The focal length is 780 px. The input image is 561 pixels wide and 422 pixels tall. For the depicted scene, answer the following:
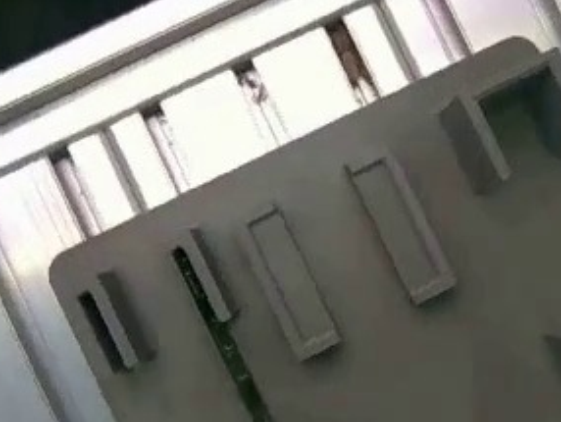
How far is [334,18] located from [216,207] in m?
0.088

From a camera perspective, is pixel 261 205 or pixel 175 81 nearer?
pixel 261 205

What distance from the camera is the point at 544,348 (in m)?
0.291

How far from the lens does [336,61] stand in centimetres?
30.6

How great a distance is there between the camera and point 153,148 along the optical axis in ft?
1.008

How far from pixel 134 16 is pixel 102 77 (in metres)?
0.027

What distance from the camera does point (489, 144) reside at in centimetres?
25.8

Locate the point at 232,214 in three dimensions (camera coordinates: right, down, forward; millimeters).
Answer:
(-18, 2, 296)

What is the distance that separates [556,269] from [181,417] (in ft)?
0.502

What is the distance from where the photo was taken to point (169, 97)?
312 mm

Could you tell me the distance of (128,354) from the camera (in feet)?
0.897

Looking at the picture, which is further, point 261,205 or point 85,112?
point 85,112

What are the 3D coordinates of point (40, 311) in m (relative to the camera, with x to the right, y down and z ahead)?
(-0.093, 0.039, 0.305)

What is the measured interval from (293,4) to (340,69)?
0.032 meters

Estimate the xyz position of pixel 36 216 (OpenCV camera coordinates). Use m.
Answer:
(-0.095, 0.002, 0.307)

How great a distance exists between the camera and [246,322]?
0.295 metres

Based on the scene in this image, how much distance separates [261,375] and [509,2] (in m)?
0.175

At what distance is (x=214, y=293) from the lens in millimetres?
273

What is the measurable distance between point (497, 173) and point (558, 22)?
0.089 m

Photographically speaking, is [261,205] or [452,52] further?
[452,52]

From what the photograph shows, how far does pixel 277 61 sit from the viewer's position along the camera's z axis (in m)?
0.307
